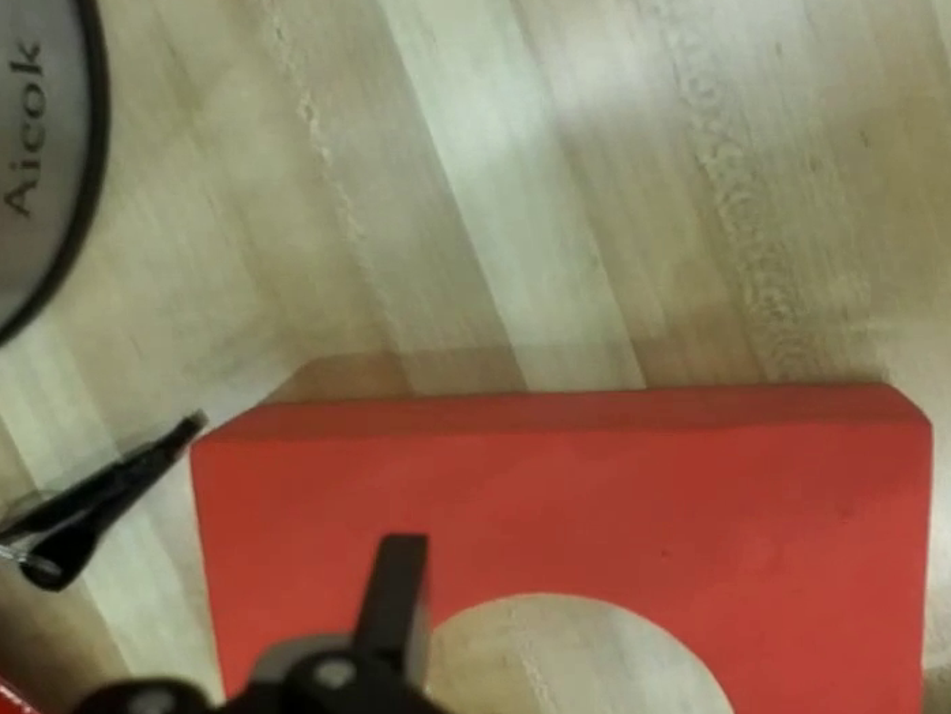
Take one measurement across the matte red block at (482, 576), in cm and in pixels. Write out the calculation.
Actual span ≈ 15.1 cm
Opposite edges: (206, 576), (924, 576)
Span in pixels = 924 - 206 = 718 px
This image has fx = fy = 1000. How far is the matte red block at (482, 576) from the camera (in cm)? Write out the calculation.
Distance = focal length · actual span / span in pixels = 1000 · 15.1 / 718 = 21.0 cm
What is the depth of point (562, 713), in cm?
25.8
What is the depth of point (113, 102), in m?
0.232
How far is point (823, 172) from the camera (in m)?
0.212
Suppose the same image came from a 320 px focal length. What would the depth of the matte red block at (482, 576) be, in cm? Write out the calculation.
Distance = focal length · actual span / span in pixels = 320 · 15.1 / 718 = 6.7 cm
